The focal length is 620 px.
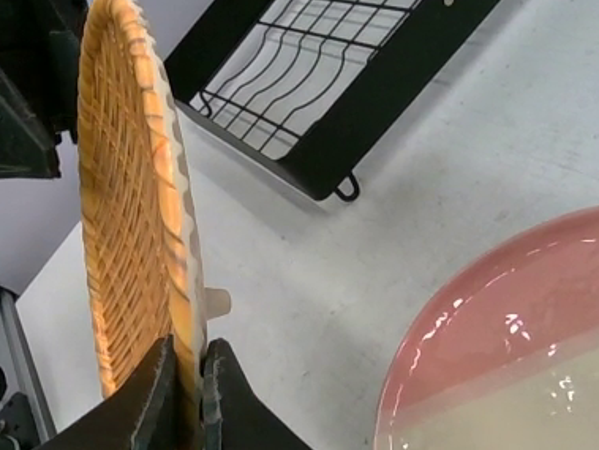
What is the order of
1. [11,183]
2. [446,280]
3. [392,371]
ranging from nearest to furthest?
[392,371] < [446,280] < [11,183]

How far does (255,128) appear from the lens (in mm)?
575

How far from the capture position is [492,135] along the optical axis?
41.8 centimetres

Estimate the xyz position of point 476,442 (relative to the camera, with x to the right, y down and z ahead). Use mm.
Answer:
(81, 101, 288)

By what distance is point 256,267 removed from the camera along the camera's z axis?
488 mm

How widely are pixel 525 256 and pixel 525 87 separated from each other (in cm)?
14.5

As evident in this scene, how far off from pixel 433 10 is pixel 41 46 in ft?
0.84

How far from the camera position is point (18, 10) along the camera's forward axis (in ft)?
0.88

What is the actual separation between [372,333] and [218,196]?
24.8 cm

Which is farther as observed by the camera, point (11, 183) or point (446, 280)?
point (11, 183)

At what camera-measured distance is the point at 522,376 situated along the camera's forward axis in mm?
293

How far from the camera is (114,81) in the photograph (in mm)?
205

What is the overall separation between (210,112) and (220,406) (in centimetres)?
56.3

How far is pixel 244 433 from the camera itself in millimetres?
86

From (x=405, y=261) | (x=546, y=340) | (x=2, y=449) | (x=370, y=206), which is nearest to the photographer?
(x=546, y=340)

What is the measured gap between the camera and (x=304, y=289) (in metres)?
0.44

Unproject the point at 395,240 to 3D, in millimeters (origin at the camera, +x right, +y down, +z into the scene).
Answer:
(62, 11, 415)

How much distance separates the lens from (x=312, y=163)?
16.77 inches

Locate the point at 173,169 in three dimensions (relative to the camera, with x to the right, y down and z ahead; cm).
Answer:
(-2.7, -1.2, 13.0)

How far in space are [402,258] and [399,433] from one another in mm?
125

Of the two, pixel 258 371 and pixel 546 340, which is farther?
pixel 258 371

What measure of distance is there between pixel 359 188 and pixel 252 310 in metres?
0.12
